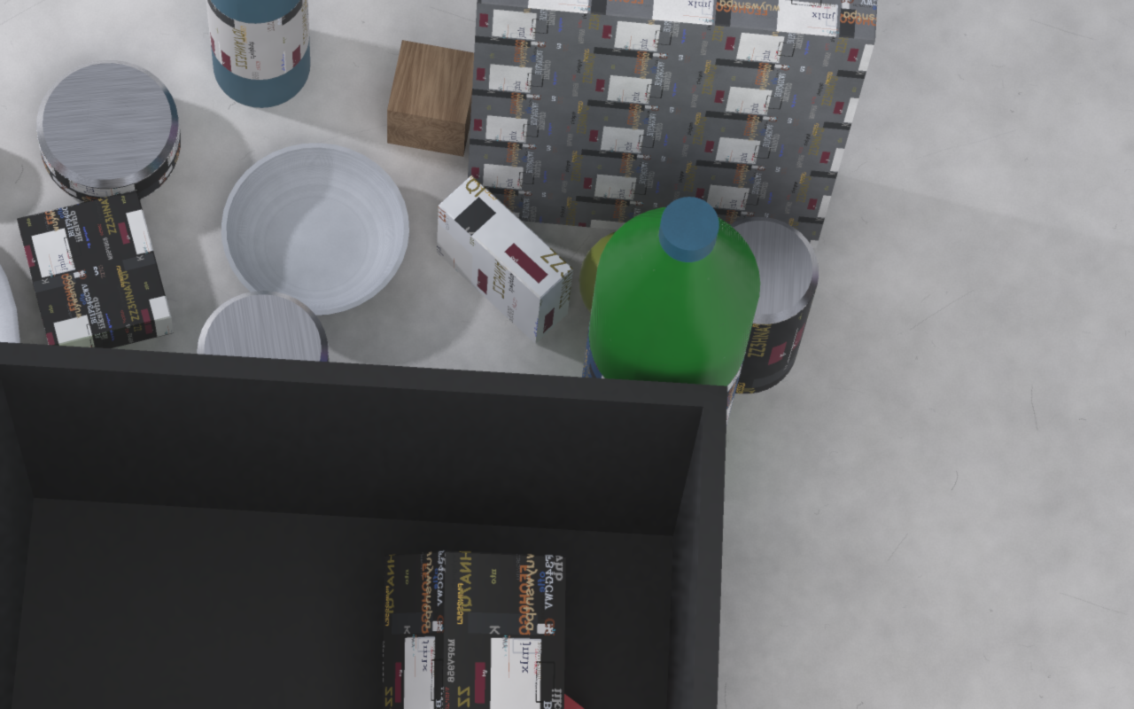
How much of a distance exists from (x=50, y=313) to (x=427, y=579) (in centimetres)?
31.5

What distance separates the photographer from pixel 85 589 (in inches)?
82.29

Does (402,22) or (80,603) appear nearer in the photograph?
(80,603)

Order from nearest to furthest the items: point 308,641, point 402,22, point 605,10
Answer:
point 605,10 → point 308,641 → point 402,22

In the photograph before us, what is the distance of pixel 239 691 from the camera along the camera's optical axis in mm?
2072

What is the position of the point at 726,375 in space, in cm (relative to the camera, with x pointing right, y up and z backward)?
(8.7, -1.1, -196.8)

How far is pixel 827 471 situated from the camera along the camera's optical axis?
2.141 meters

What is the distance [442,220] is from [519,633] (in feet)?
0.925

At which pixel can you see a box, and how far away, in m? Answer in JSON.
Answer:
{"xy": [666, 105], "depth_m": 2.024}

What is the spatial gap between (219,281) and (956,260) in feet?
1.466

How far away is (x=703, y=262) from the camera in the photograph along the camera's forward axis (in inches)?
73.67

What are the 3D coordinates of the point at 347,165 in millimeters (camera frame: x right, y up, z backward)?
(-132, 114, -2178)

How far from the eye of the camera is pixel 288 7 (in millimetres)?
2101

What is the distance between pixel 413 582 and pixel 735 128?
31.7 centimetres

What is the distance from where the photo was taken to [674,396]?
191.8 centimetres

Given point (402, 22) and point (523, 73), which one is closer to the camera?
point (523, 73)

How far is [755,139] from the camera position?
205.5 cm

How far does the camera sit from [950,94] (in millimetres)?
2235
